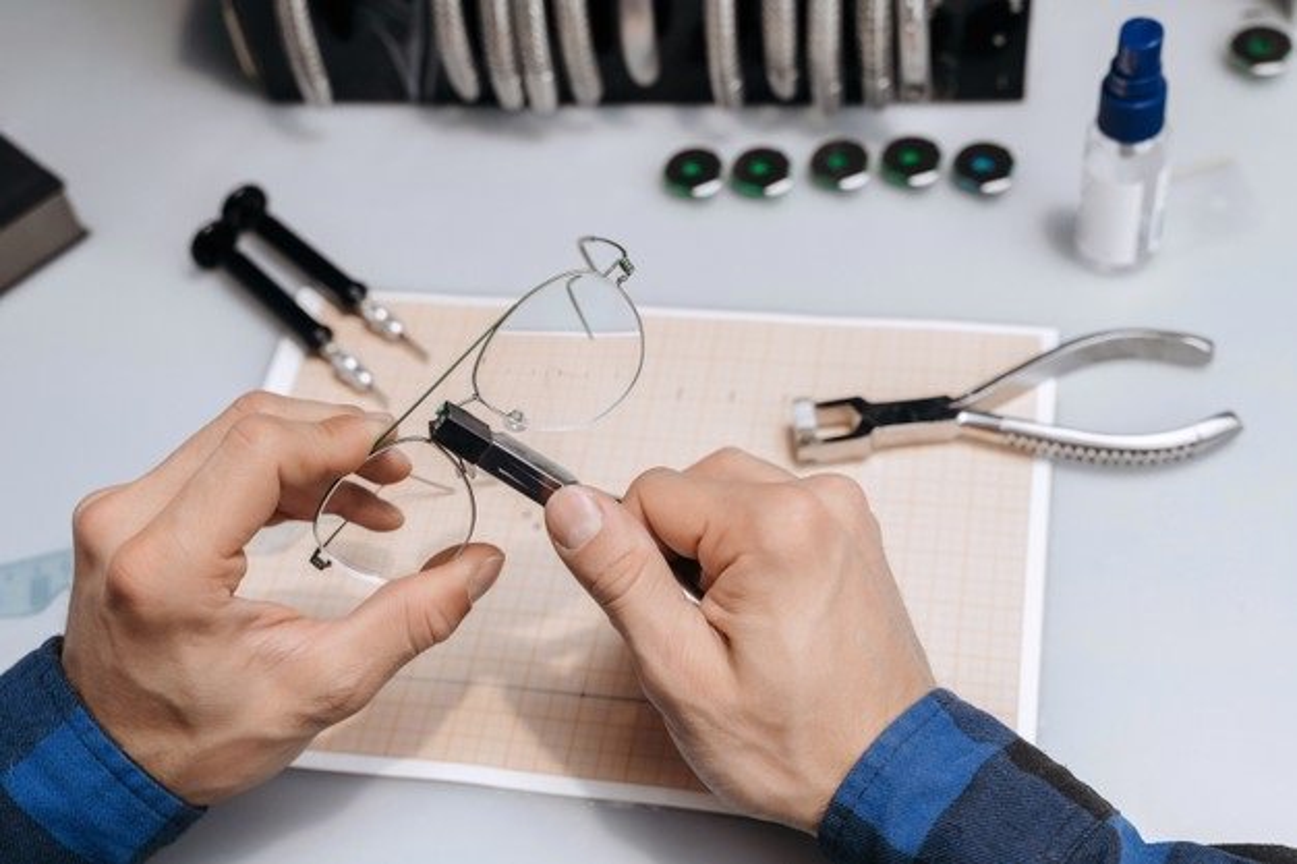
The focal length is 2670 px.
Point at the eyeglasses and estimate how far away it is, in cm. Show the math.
Location: (514, 390)
Edge pixels: (320, 568), (630, 274)
Span in the image = √((630 − 320)² + (568 − 274)²) = 427 px
True span ≈ 14.0 cm
Depth = focal length × true span ÷ span in the image = 2670 × 14.0 ÷ 427 = 87.5 cm
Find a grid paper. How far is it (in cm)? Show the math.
Location: (676, 415)
Edge pixels: (247, 595), (1049, 415)
Span in the image = √((1049 − 247)² + (595 − 415)²) = 822 px
True span ≈ 28.5 cm
Depth = focal length × true span ÷ span in the image = 2670 × 28.5 ÷ 822 = 92.6 cm
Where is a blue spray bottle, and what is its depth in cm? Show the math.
Location: (1126, 156)
Edge pixels: (1113, 272), (1144, 19)
Span in the image = √((1144 − 1113)² + (272 − 19)²) = 255 px
True span ≈ 9.3 cm
Depth = focal length × true span ÷ span in the image = 2670 × 9.3 ÷ 255 = 97.4 cm
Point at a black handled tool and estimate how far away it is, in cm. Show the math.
Location: (313, 264)
Edge pixels: (231, 195), (425, 357)
Span in the image = √((425 − 231)² + (357 − 195)²) = 253 px
True span ≈ 9.8 cm
Depth = focal length × true span ÷ span in the image = 2670 × 9.8 ÷ 253 = 103.4 cm
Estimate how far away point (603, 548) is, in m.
0.806
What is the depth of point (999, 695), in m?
0.884
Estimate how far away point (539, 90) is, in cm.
107.6
